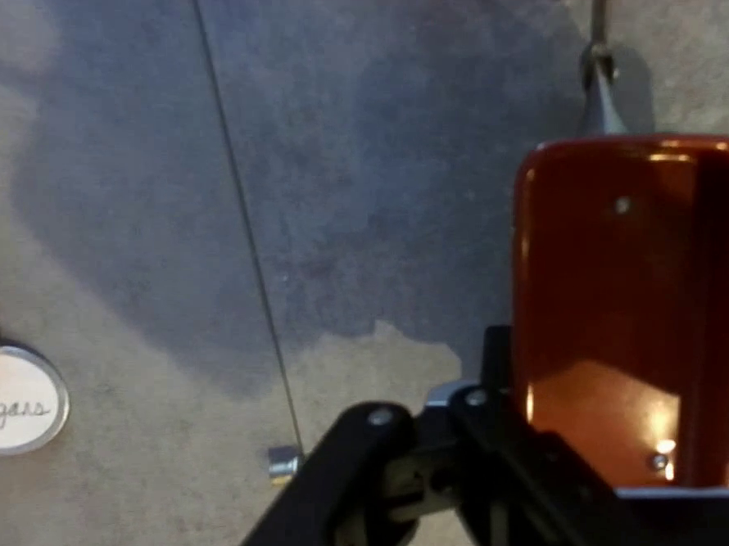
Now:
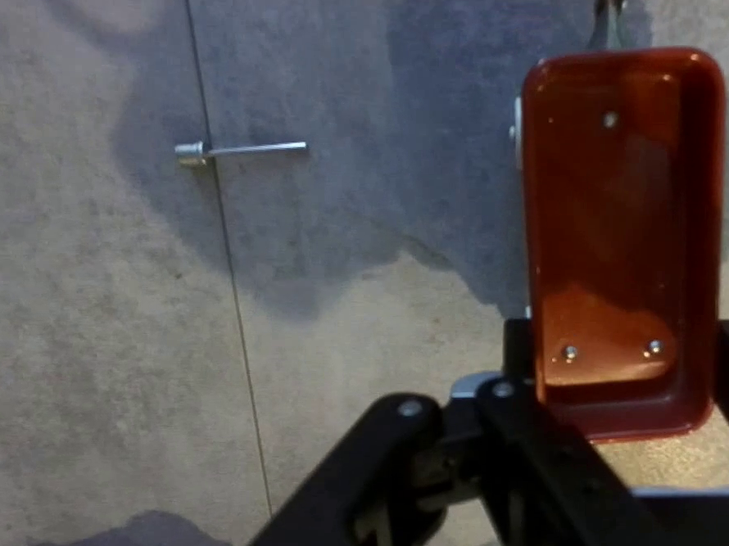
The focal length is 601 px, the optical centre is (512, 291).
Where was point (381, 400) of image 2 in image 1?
on the gripper
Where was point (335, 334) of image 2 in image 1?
out of view
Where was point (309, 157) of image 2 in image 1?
hidden
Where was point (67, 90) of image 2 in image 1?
[146, 413]
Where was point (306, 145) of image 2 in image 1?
hidden
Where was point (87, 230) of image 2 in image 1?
[175, 544]
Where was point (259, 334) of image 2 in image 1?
out of view
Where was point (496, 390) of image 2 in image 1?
on the gripper
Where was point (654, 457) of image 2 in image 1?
out of view
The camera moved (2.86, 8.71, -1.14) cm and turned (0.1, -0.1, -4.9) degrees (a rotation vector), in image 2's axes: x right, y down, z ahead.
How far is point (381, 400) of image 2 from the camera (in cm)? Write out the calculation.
Match in image 1: it moves with the camera, so can't triangulate
Depth ~ 12.0 cm
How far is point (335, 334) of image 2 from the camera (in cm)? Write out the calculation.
Match in image 1: out of view, so can't triangulate
Depth ~ 19.9 cm
